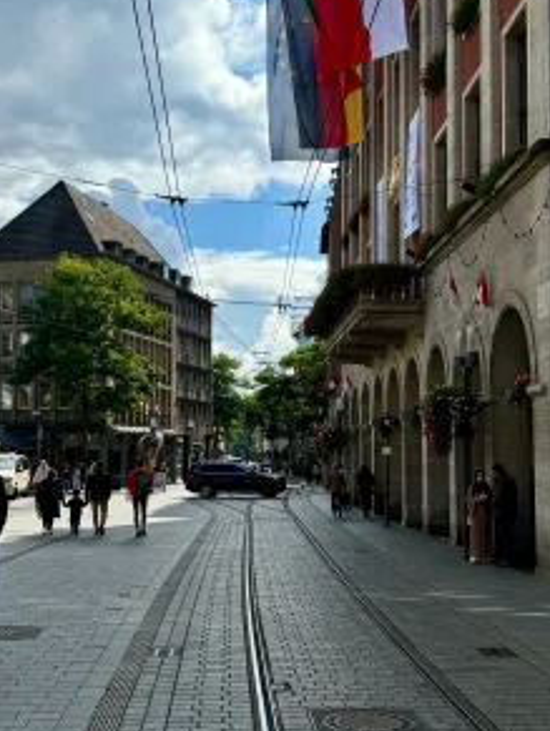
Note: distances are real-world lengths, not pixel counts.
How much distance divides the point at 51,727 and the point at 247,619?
5355 millimetres

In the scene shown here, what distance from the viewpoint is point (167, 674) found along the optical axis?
940 cm

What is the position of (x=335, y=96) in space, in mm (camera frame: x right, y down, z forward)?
(1296, -5811, 25726)

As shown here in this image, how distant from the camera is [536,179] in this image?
17.2 meters

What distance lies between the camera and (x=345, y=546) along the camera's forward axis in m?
23.7

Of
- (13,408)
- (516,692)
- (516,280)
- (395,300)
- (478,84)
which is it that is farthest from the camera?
(13,408)

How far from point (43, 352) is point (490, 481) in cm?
4980

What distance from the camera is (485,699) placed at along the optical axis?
8482mm

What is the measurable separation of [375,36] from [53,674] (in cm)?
1595

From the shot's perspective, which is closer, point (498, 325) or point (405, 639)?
point (405, 639)

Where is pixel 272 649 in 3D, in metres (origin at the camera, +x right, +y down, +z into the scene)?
(-0.03, 2.57, 10.70)

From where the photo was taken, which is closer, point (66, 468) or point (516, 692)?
point (516, 692)

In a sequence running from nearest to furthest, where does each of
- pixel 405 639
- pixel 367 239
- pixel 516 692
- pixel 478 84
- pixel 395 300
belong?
pixel 516 692 → pixel 405 639 → pixel 478 84 → pixel 395 300 → pixel 367 239

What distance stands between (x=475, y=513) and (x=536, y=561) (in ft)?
5.60

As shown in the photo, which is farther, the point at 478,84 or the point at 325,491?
the point at 325,491

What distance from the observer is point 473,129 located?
76.7ft

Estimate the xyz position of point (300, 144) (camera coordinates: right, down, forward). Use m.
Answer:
(0.57, -5.04, 27.10)

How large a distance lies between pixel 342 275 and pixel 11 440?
54338mm

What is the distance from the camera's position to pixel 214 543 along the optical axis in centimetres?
2393

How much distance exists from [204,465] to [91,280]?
58.5 feet

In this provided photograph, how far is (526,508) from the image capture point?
20.6 metres

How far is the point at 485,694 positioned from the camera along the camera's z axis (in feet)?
28.4

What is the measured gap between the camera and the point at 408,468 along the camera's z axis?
29.9 metres
